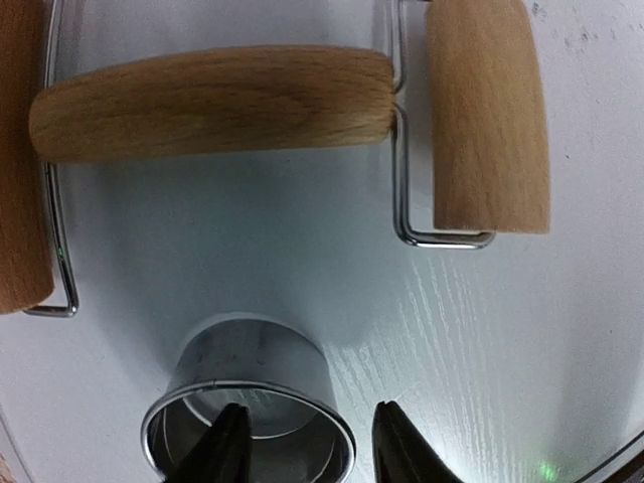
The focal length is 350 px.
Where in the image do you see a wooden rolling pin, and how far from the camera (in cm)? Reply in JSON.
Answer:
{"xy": [210, 100], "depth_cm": 6.5}

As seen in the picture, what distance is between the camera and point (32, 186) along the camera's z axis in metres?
0.08

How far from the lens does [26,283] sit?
0.254 feet

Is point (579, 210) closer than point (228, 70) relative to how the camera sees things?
No

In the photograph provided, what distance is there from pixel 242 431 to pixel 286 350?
0.087ft

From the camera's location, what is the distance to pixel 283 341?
0.321ft

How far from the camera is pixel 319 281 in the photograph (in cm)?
10.6

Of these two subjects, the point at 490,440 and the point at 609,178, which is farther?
the point at 490,440

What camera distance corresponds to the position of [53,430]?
4.63 inches

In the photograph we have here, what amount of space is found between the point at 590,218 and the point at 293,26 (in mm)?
129

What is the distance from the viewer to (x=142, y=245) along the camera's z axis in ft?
0.33

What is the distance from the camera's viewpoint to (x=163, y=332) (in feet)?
0.35

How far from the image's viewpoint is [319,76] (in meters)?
0.07

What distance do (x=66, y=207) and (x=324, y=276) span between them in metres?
0.09

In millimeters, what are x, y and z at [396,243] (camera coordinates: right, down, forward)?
(25, 0, 104)

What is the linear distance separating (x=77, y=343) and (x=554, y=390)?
0.21 metres

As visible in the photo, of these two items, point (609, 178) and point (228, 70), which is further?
point (609, 178)

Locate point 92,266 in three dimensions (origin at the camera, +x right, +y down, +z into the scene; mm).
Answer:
(-74, 8, 99)

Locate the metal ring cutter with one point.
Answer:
(252, 403)
